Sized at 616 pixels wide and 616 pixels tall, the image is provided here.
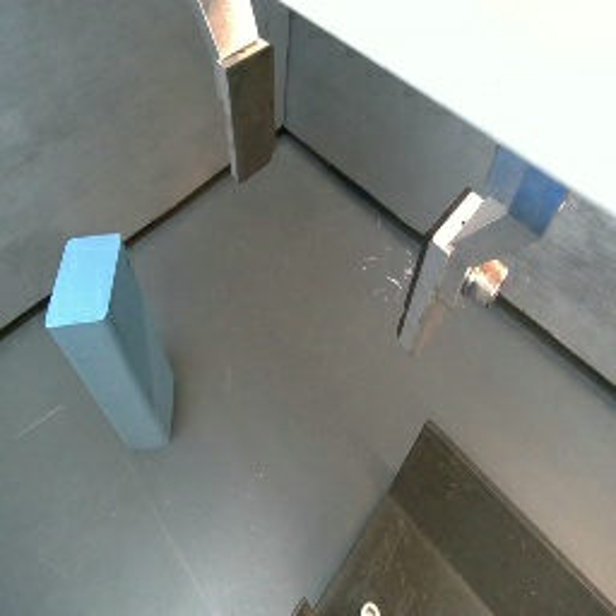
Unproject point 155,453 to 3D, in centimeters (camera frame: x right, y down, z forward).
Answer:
(-9.1, 6.7, 23.6)

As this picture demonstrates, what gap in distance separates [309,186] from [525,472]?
245 millimetres

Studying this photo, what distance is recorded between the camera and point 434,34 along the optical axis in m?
0.071

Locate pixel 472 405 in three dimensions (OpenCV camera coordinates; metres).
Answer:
(0.115, 0.048, 0.251)

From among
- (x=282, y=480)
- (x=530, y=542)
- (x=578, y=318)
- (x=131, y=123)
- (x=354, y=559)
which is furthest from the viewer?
(x=131, y=123)

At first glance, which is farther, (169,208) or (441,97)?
(169,208)

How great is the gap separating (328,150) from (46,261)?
249 mm

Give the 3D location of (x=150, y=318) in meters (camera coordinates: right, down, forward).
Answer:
(-0.087, 0.004, 0.217)

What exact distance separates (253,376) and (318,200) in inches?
5.84

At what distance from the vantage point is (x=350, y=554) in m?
0.203

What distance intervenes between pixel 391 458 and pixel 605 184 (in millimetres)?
194

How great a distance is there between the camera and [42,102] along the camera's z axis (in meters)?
0.277

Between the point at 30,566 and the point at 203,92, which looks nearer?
the point at 30,566

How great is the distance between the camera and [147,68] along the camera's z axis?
12.37 inches

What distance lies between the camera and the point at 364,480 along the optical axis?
0.748 feet

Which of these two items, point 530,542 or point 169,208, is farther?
point 169,208

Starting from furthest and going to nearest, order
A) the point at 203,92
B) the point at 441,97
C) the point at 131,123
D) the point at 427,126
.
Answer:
the point at 203,92 → the point at 131,123 → the point at 427,126 → the point at 441,97

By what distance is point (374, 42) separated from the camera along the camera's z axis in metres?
0.079

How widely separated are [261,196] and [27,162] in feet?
0.593

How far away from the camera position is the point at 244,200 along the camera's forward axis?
34.8 cm

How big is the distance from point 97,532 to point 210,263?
0.164 m

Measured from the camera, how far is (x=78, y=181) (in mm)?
292

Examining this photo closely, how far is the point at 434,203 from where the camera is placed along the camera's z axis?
0.303 meters
